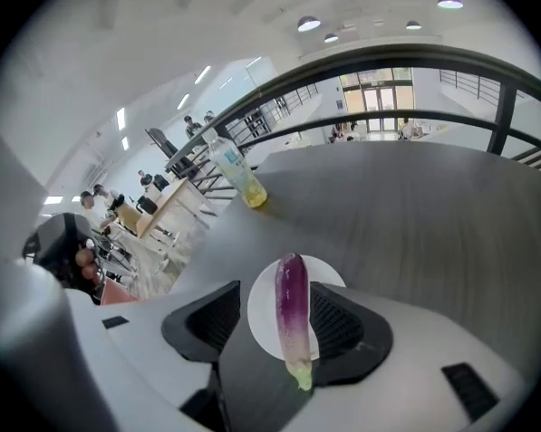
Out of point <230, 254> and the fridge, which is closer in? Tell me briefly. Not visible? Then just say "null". null
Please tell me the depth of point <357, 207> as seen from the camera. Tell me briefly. Depth: 22.2 cm.
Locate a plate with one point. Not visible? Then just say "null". <262, 307>
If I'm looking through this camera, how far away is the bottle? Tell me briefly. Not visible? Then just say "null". About 29.5 cm from the camera.
